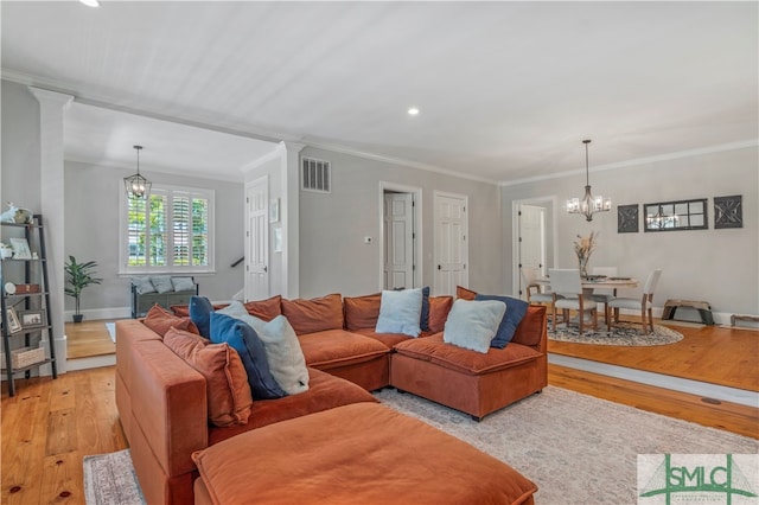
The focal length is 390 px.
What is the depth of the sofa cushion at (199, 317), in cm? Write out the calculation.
Endpoints: (205, 297), (200, 335)
Actual size ≈ 24.5 cm
Size in pixels = √((205 − 200)² + (335 − 297)²) = 38 px
Distance = focal length × actual size ÷ size in pixels = 390 × 24.5 ÷ 38 = 251.4 cm
